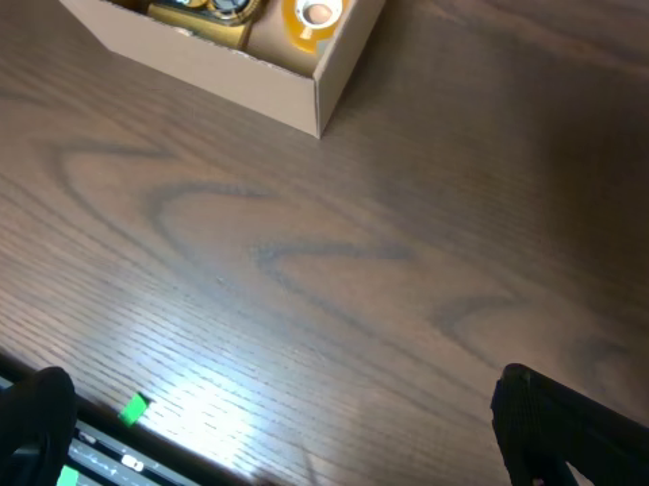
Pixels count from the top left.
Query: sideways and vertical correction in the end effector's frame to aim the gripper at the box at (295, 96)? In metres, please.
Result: right 0.010 metres and up 0.040 metres
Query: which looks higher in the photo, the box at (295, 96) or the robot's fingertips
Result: the box at (295, 96)
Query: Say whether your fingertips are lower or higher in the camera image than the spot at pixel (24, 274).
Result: lower
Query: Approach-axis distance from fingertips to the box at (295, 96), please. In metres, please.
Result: about 0.210 metres
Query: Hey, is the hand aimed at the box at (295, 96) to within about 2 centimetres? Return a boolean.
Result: false
